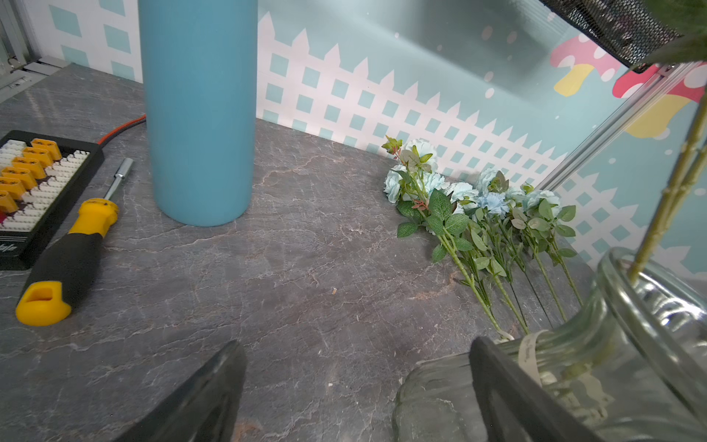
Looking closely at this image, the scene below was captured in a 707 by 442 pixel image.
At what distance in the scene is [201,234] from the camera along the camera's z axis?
10.81 inches

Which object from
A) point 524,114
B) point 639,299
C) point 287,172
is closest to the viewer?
point 639,299

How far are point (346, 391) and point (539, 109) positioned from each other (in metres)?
0.740

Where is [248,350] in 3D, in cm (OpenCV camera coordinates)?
(-9.7, 11.4, 22.0)

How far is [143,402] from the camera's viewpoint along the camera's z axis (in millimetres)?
175

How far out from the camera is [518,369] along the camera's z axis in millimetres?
76

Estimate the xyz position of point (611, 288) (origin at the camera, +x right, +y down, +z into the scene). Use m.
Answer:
(0.109, 0.030, 0.105)

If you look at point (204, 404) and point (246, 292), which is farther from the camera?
point (246, 292)

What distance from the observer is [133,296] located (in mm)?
213

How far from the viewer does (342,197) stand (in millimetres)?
417

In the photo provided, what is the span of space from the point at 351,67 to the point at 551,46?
43.5 cm

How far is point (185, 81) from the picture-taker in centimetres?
18.1

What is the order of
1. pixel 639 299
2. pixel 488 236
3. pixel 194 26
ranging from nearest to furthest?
pixel 639 299 < pixel 194 26 < pixel 488 236

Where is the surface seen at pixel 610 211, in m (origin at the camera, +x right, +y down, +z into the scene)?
(0.679, -0.007, 0.661)

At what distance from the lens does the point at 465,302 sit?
0.371 m

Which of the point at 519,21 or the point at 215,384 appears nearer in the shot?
the point at 215,384

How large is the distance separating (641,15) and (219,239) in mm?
640

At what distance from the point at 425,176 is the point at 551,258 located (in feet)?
1.259

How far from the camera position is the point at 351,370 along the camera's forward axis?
24.3 centimetres

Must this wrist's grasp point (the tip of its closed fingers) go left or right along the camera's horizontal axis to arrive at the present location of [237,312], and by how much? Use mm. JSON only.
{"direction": "left", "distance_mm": 115}

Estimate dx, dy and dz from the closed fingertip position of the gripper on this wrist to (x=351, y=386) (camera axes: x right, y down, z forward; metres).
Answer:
(-0.005, 0.103, 0.139)

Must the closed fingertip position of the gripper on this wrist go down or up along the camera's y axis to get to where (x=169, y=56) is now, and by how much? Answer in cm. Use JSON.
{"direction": "up", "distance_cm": 15.3}

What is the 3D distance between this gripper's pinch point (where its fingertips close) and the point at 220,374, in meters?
0.047

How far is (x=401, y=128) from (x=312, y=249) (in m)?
0.392

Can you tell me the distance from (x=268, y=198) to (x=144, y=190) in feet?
0.447

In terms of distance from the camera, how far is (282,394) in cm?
21.0

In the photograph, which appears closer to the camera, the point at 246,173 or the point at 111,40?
the point at 246,173
